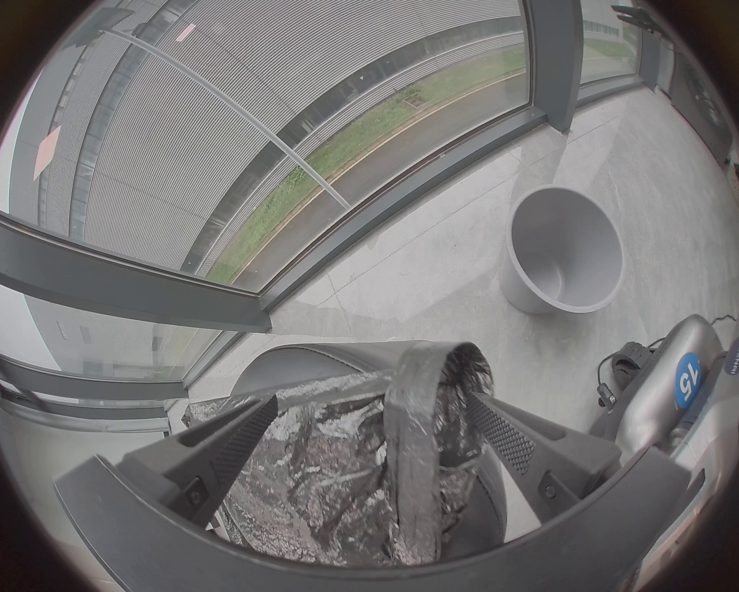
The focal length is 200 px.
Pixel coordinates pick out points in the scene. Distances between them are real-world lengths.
Question: Calculate the distance from the spot at pixel x=290, y=338 to the spot at pixel x=543, y=280.
Answer: 0.821 m

Question: Which is farther from the spot the photo was taken from, the spot at pixel x=311, y=262 or the spot at pixel x=438, y=200?
Answer: the spot at pixel x=311, y=262

Question: Can you tell me whether the spot at pixel x=290, y=338 or the spot at pixel x=543, y=280 is closer to the camera?
Answer: the spot at pixel x=543, y=280

Question: At what distance from the camera does the spot at pixel x=290, y=262 appear?
Answer: 0.731 m

Question: Is the spot at pixel x=541, y=320 less than 0.71 m from the camera? Write 1 for yes and 0 for no.
Answer: 1

Question: what is distance between the spot at pixel x=541, y=320 and the spot at pixel x=311, y=262
Answer: 0.720 m

